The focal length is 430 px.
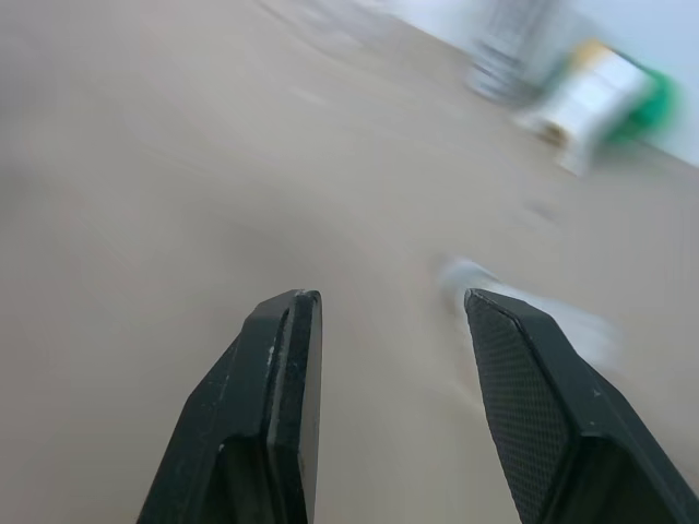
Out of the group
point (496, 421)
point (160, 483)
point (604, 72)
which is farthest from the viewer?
point (604, 72)

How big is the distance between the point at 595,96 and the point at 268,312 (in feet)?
1.410

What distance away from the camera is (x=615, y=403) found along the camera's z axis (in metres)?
0.062

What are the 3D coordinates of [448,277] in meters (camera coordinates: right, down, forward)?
(0.056, 0.008, 0.245)

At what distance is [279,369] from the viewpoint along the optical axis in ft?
0.214

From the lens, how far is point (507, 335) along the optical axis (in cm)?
7.7

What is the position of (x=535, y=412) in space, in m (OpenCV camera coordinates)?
(0.029, 0.023, 0.066)

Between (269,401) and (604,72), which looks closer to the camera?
(269,401)

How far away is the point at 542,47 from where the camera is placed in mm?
449

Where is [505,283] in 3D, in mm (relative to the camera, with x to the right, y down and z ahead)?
(92, 12, 254)

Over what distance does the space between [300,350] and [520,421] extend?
0.038 metres

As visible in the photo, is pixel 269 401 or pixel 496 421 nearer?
pixel 269 401

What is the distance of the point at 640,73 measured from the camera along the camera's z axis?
37.6cm

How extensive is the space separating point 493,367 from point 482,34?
53.1cm

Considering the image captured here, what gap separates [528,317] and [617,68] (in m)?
0.418

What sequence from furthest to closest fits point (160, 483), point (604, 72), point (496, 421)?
point (604, 72) → point (496, 421) → point (160, 483)

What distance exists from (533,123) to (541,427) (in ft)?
1.400

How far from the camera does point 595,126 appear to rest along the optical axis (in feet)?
1.289

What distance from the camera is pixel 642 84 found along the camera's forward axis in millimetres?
380

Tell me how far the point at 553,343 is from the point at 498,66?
46.1 cm

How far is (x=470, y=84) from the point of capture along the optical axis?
0.477 metres

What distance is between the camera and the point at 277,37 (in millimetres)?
437
